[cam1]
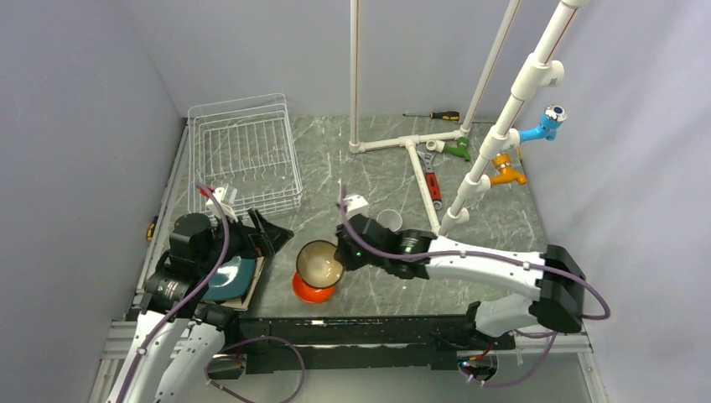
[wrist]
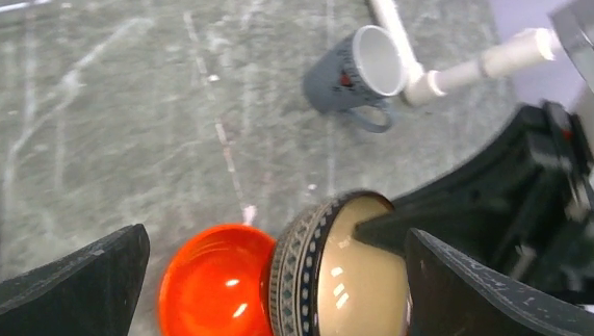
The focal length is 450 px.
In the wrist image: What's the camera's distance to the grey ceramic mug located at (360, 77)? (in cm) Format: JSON {"estimate_cm": 40.1}
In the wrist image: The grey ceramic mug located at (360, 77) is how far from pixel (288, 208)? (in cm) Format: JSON {"estimate_cm": 13.9}
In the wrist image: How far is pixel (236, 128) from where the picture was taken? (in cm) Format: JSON {"estimate_cm": 41.3}
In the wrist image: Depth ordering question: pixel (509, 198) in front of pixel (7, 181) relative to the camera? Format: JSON {"estimate": true}
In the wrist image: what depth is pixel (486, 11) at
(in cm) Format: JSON {"estimate_cm": 77.6}
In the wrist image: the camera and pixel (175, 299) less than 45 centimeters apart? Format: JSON {"estimate": true}
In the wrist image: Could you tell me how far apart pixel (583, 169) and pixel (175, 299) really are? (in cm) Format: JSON {"estimate_cm": 25.2}
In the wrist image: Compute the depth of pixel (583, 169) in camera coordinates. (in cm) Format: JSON {"estimate_cm": 20.7}
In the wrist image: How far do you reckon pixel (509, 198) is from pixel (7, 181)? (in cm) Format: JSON {"estimate_cm": 30.6}
